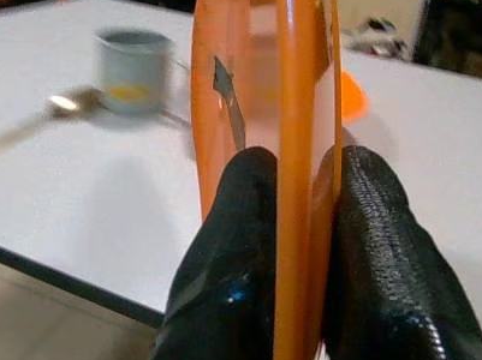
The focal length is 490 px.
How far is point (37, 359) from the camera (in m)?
0.930
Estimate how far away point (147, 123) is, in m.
0.508
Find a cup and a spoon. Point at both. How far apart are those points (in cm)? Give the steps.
Cup: pixel (135, 55), depth ≈ 47.8 cm
Spoon: pixel (76, 103), depth ≈ 48.8 cm
Offset in the image plane ≈ 7.7 cm
Depth offset = 48.8 - 47.8 = 1.0 cm
Straight-line distance = √(offset in the image plane² + depth offset²) = √(7.7² + 1.0²) = 7.8 cm
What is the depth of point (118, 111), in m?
0.507
